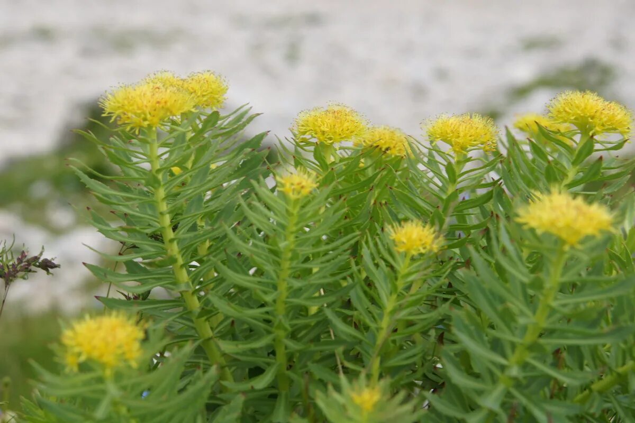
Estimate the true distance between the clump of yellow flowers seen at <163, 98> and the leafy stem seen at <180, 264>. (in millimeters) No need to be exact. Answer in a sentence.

A string stretched from the clump of yellow flowers seen at <163, 98> to the leafy stem seen at <180, 264> would measure 87 millimetres.

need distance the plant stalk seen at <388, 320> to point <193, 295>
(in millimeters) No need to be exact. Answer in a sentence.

The direct distance between the plant stalk seen at <388, 320> and point <193, 295> works out to 110 millimetres.

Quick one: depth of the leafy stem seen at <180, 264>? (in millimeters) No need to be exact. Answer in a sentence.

From the lens, the leafy stem seen at <180, 264> is about 539 millimetres away.

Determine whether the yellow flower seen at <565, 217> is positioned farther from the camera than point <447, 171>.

no

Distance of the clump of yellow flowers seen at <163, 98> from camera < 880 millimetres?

yes

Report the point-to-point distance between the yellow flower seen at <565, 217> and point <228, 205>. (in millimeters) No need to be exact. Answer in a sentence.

The estimated distance from point <228, 205> to the yellow flower seen at <565, 217> is 202 millimetres.

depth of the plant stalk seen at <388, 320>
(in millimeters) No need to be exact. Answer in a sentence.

The plant stalk seen at <388, 320> has a depth from the camera of 499 millimetres.

